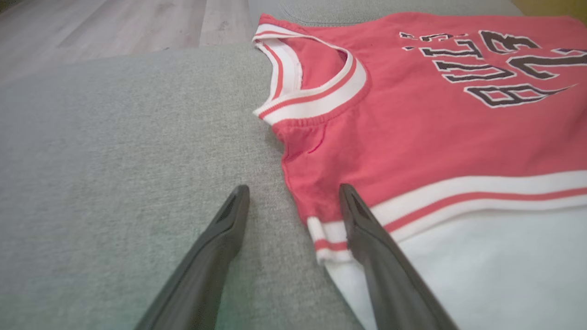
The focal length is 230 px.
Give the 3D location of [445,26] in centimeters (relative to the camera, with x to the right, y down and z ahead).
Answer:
(16.1, -14.7, 23.7)

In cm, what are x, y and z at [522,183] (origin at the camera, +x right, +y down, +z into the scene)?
(11.0, 0.9, 10.3)

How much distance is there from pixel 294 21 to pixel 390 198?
16.23 inches

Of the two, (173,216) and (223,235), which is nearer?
(223,235)

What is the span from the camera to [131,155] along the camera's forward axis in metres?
0.125

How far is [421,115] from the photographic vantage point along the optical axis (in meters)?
0.138

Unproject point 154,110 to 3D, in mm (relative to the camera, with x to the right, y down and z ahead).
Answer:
(-95, -37, 154)

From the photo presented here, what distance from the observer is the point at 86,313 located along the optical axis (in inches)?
2.97

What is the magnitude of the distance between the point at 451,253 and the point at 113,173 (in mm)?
163

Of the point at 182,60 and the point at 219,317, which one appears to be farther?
the point at 182,60

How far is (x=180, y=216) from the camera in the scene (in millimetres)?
99

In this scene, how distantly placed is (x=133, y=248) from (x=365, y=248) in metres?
0.092

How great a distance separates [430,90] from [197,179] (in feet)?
0.524

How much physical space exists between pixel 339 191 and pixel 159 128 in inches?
4.57

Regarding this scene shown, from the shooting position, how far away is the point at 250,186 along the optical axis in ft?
0.358

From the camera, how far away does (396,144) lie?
4.83 inches

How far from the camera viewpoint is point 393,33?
229 millimetres

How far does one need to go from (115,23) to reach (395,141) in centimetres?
173.3

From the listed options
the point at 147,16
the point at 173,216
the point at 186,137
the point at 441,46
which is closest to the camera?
the point at 173,216

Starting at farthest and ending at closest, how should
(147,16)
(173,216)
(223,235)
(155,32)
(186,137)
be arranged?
(147,16) → (155,32) → (186,137) → (173,216) → (223,235)

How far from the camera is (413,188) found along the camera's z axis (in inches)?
4.07

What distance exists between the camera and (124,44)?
3.553 ft

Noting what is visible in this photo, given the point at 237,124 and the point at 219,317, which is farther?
the point at 237,124
